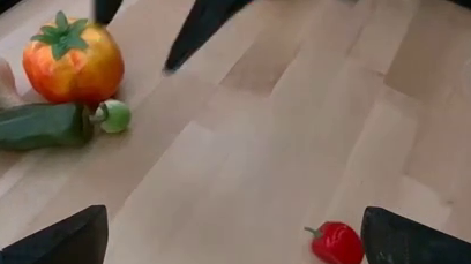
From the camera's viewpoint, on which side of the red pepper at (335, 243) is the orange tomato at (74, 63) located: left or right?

left

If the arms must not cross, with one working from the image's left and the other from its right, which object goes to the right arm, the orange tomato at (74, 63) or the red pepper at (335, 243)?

the red pepper

